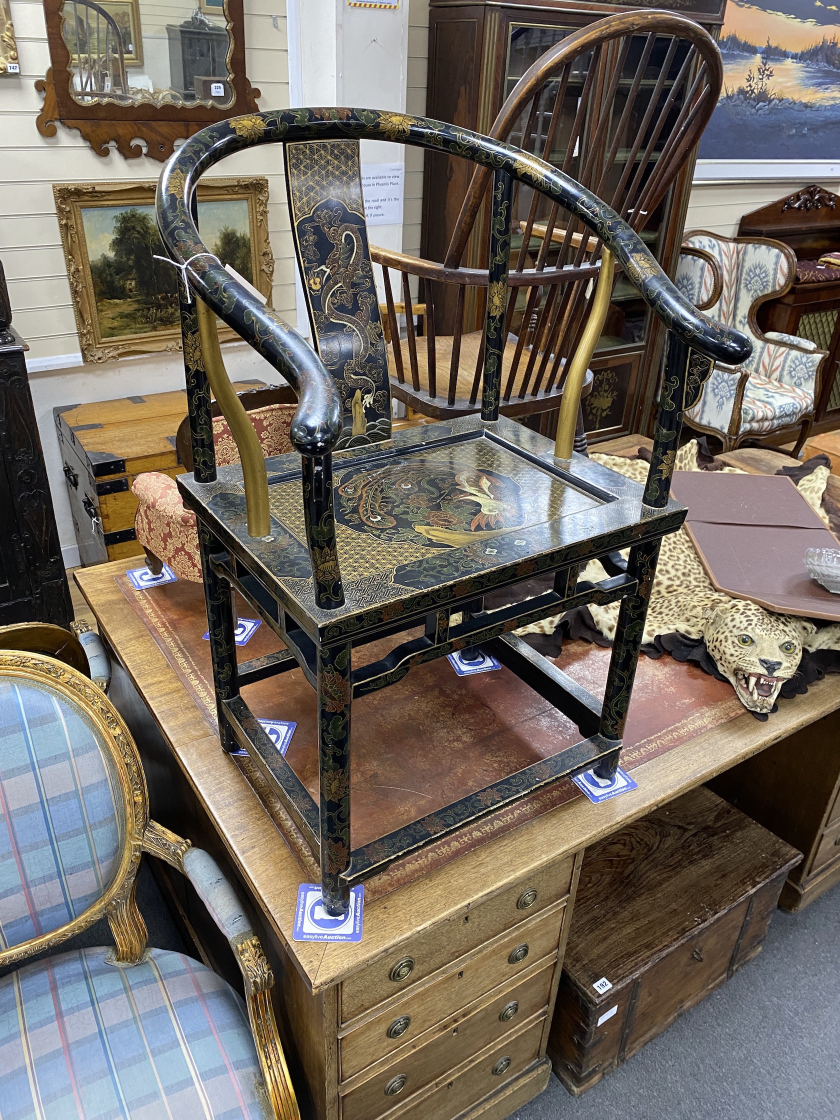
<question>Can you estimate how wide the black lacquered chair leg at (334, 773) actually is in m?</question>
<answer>0.04 m.</answer>
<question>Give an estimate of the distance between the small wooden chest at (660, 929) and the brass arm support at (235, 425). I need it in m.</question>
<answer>1.29 m.</answer>
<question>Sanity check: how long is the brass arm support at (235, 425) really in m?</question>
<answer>0.30 m.</answer>
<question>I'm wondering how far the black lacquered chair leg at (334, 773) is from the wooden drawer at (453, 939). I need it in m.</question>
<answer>0.43 m.</answer>
